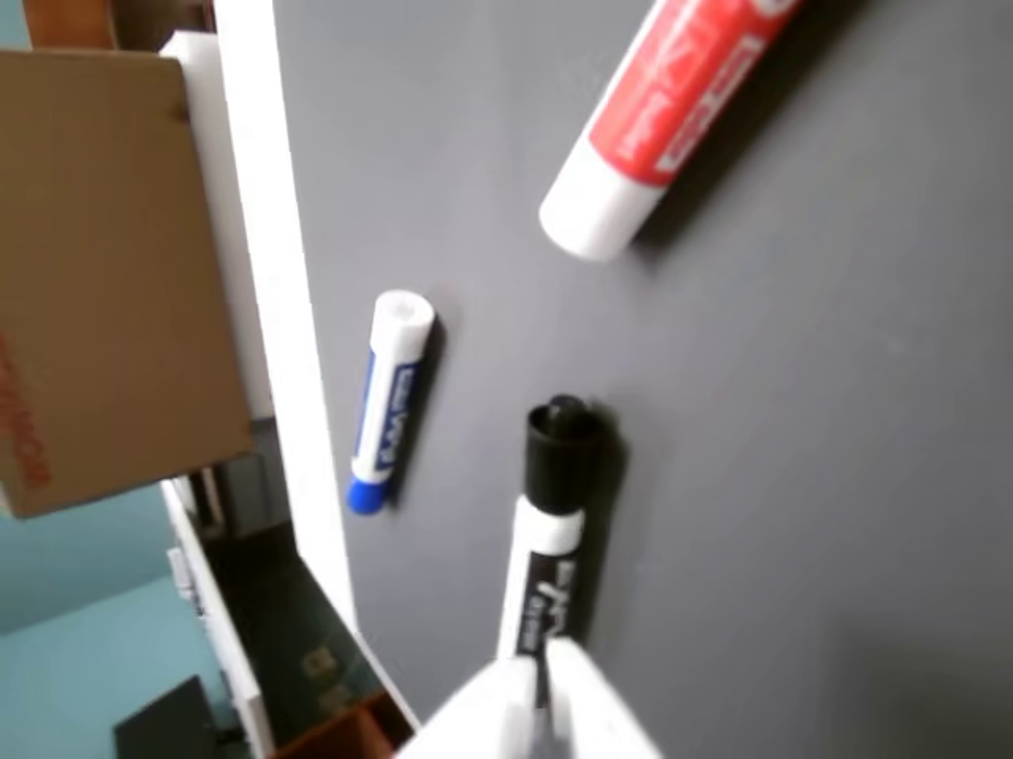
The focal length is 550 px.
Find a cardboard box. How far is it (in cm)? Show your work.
Position in the image: (110, 269)
Endpoints: (125, 52), (125, 490)
Size in pixels = 490 - 52 = 438 px
Real size ~ 44.5 cm
Distance from the camera = focal length * real size / size in pixels = 550 * 44.5 / 438 = 55.9 cm
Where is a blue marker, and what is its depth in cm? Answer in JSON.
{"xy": [386, 404], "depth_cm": 21.9}
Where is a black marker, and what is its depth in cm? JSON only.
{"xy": [546, 539], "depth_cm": 15.1}
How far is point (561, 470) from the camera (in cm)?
13.9
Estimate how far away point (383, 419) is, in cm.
22.5
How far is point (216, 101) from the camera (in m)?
0.53
